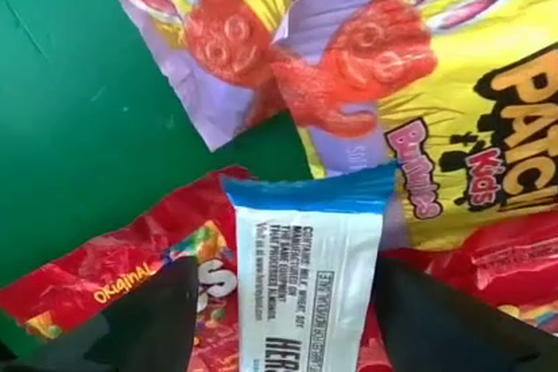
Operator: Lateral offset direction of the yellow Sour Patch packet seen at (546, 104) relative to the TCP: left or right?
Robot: right
